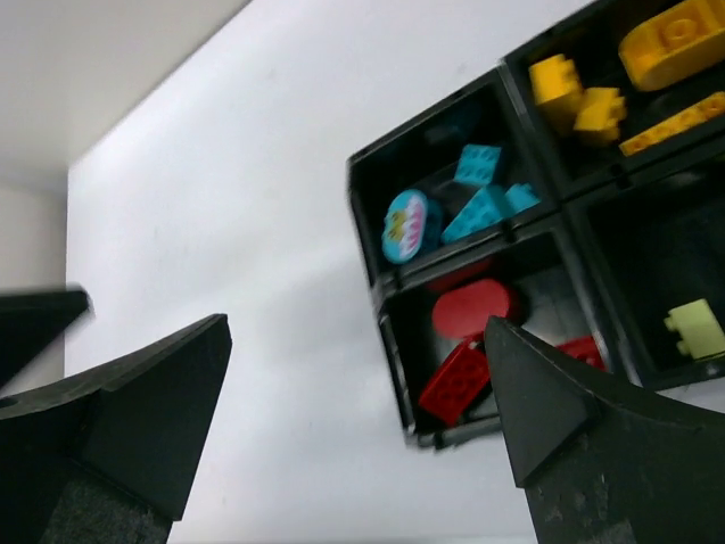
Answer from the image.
Taking the pale green lego at (697,329) as the closer one, how much farther is the spot at (476,335), in meters? 0.080
is the spot at (212,447) closer than 1 m to the camera yes
Camera distance of the spot at (63,159), in meters? 0.901
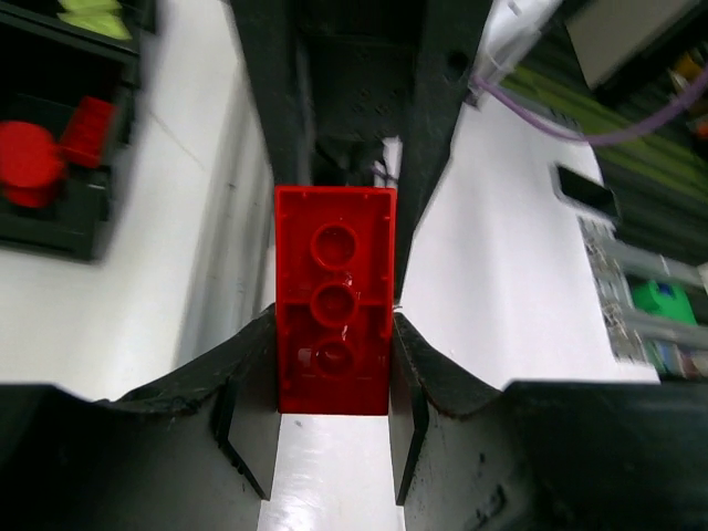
Taking the spot at (446,60) as the closer one, how much farther is the spot at (61,370), in meters? 0.203
is the spot at (34,133) closer than 0.7 m to the camera yes
Camera distance of the red brick at (335,299), in meters? 0.118
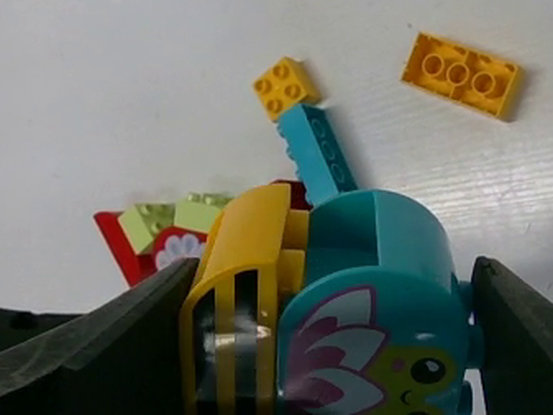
is the striped yellow brick at (238,297) closer than 0.06 m to the camera no
Camera distance of the spot at (422,282), in meters? 0.117
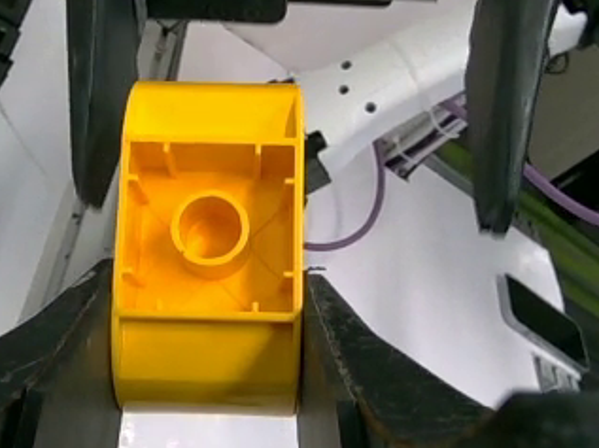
is the spot at (70,188) closer than 0.4 m to the camera no
Camera distance of the spot at (17,214), in meters? 0.506
